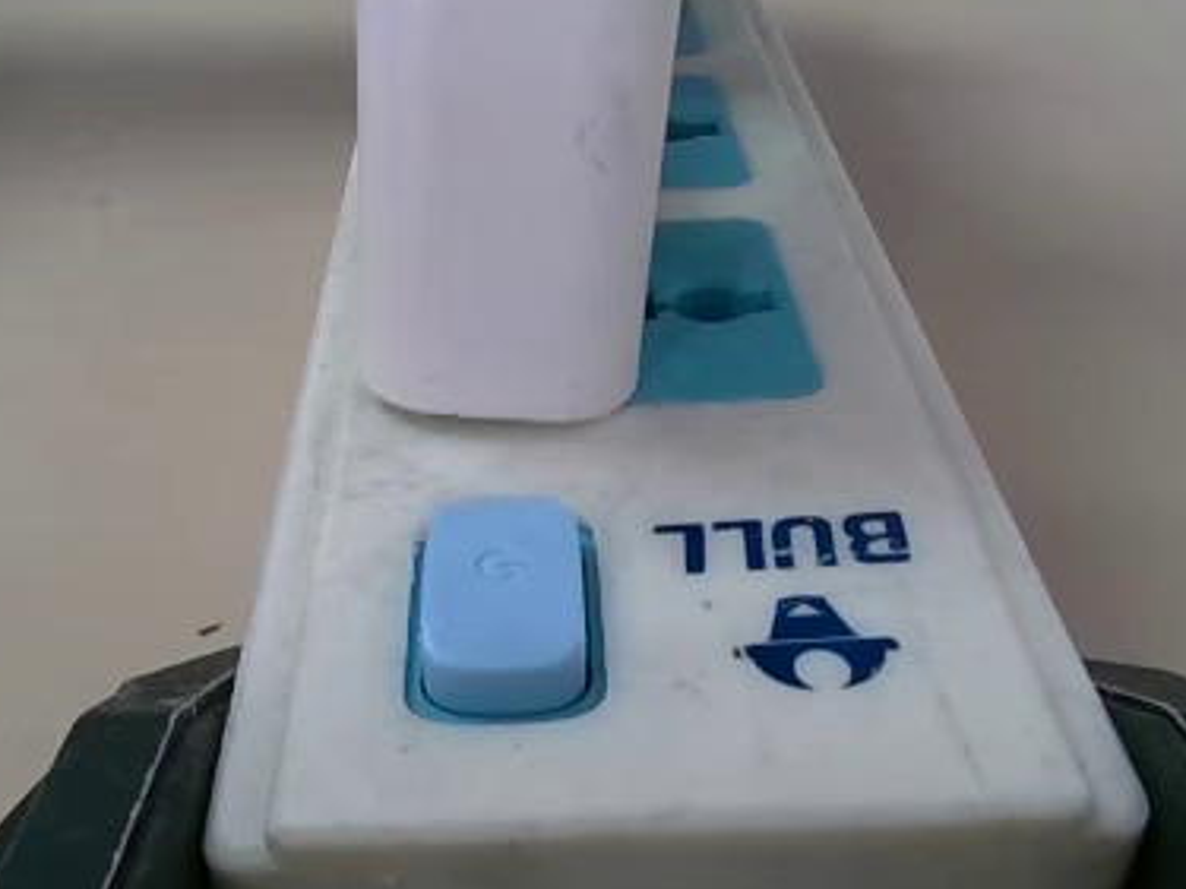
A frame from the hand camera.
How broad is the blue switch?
I'd put it at 1.2 centimetres.
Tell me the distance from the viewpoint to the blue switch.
Roughly 7.8 centimetres from the viewpoint.
